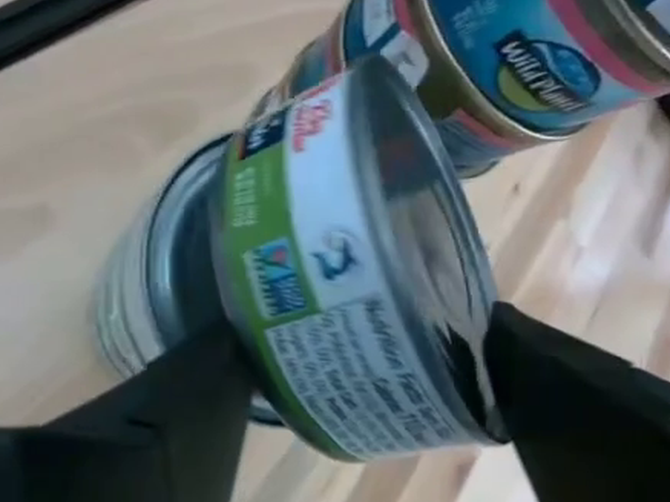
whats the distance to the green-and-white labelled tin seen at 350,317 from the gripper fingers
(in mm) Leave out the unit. 32
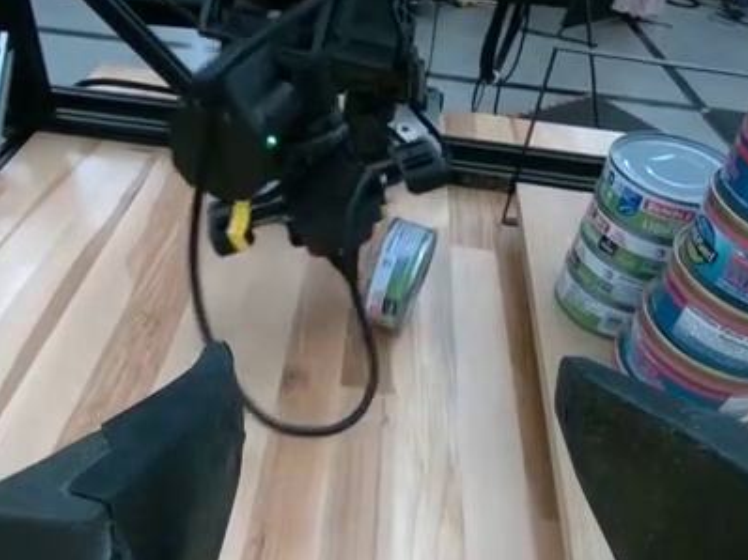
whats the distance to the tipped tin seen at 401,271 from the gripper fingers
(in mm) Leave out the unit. 348
